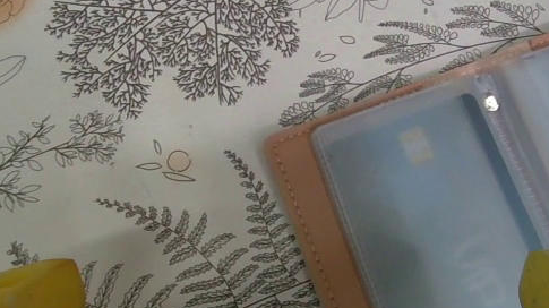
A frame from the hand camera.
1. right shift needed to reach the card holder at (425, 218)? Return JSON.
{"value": true}
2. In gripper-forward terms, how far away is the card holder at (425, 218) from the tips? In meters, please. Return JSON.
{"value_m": 0.042}
